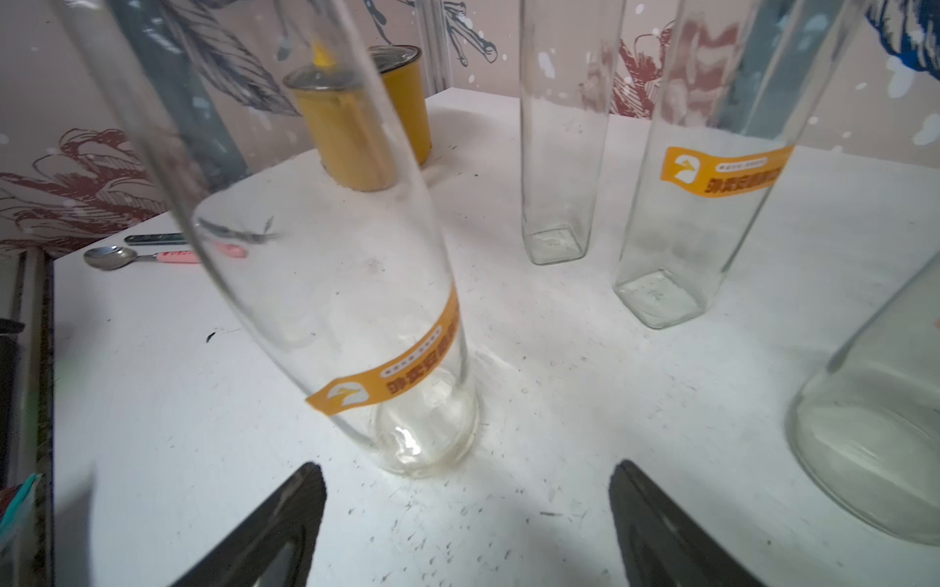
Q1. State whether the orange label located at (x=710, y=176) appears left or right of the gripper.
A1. Right

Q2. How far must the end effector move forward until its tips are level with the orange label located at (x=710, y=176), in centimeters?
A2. 10.8 cm

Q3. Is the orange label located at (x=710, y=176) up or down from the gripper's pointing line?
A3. Up

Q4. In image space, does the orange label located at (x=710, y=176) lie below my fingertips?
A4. No

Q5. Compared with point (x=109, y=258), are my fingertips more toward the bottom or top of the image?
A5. Bottom

